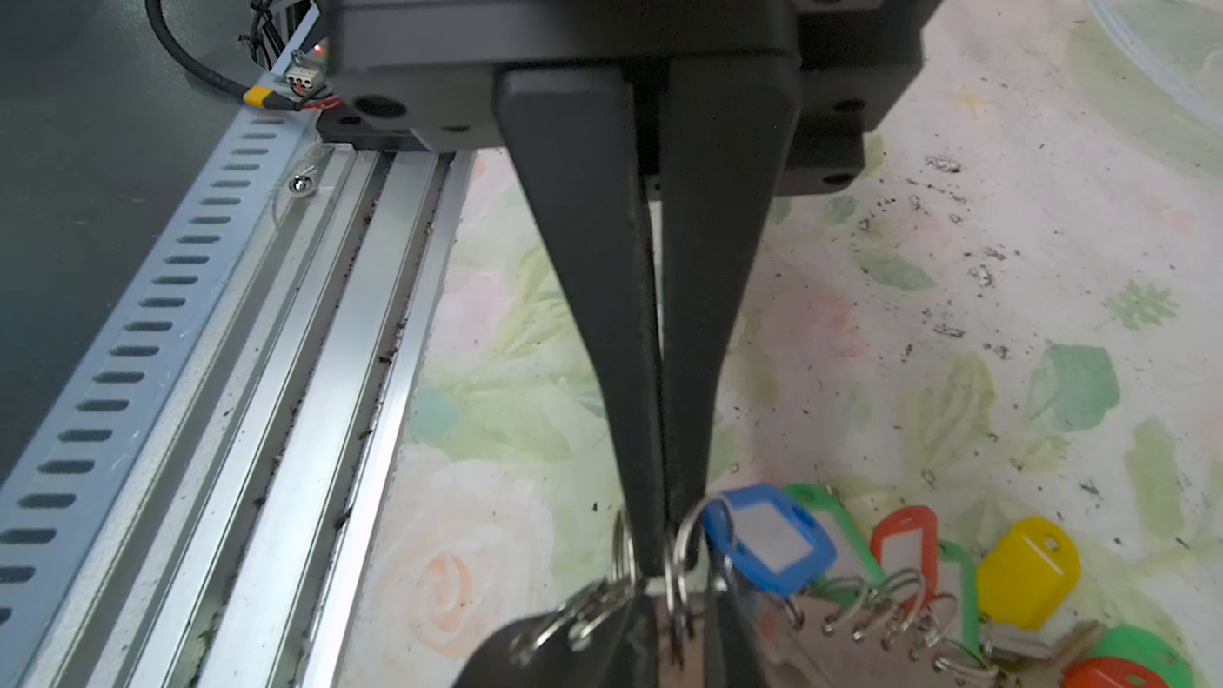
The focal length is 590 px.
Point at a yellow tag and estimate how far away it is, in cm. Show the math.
Pixel: (1029, 570)
Edges: (992, 619), (1062, 530)
Size in the image = √((1062 - 992)² + (619 - 530)²) = 113 px
True size ≈ 3.6 cm
Distance from the camera = focal length × true size / size in the image = 590 × 3.6 / 113 = 18.8 cm
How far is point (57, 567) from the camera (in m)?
0.188
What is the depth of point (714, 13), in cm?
8.9
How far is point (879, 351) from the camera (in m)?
0.241
